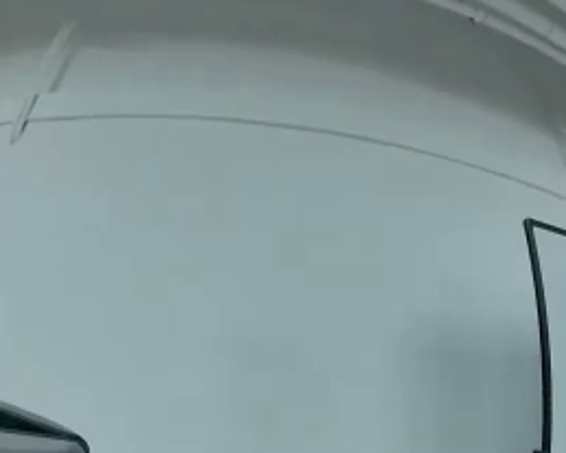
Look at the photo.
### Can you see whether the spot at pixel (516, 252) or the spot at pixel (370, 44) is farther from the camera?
The spot at pixel (370, 44)

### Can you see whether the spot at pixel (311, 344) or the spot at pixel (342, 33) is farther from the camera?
The spot at pixel (342, 33)

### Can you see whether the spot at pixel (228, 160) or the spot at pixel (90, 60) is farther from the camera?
The spot at pixel (90, 60)

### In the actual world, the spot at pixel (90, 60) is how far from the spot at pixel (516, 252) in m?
About 1.842 m

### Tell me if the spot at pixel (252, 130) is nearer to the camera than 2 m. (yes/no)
Yes

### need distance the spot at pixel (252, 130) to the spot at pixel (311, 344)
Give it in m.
About 0.745 m

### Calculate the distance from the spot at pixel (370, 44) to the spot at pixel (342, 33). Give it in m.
About 0.140 m

